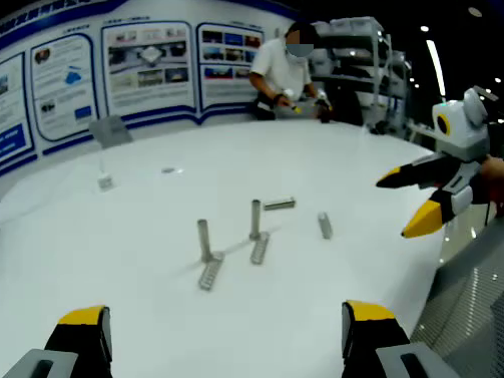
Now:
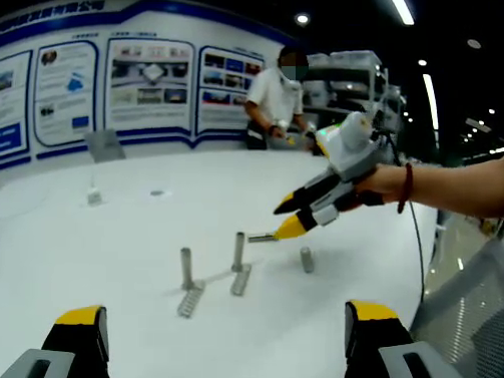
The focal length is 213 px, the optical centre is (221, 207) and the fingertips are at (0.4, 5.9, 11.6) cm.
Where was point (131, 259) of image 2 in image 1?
[147, 238]
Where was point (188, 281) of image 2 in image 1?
[207, 253]
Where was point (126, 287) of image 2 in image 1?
[143, 266]
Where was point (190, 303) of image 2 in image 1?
[210, 275]
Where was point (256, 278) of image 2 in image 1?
[274, 245]
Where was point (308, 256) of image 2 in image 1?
[326, 222]
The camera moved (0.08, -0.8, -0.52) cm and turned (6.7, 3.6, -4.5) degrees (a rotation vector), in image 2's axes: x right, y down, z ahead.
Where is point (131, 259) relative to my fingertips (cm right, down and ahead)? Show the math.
Same point in image 1: (147, 238)
Lens distortion: small
With the camera's turn undone = (147, 238) rotated by (-6.7, -3.6, 4.5) degrees = (126, 258)
Parallax in x = 126 - 131 = -5 px, too small to triangulate
Depth by eye ≈ 29.8 cm
Right of the camera ≈ -13.8 cm
Down from the camera ≈ 7.9 cm
From the fingertips = (right, down, depth) - fingertips = (-13.8, 7.9, 29.8) - (0.4, 5.9, 11.6) = (-14.2, 2.0, 18.2) cm
If I closed now, would that point be between the fingertips? no
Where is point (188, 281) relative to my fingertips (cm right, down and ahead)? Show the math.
Same point in image 1: (207, 253)
Lens distortion: small
With the camera's turn undone = (207, 253) rotated by (-6.7, -3.6, 4.5) degrees = (188, 278)
Parallax in y = 278 - 281 = -3 px, too small to triangulate
Depth by eye ≈ 24.9 cm
Right of the camera ≈ -4.0 cm
Down from the camera ≈ 9.1 cm
From the fingertips = (right, down, depth) - fingertips = (-4.0, 9.1, 24.9) - (0.4, 5.9, 11.6) = (-4.4, 3.2, 13.3) cm
If I closed now, would that point be between the fingertips? no
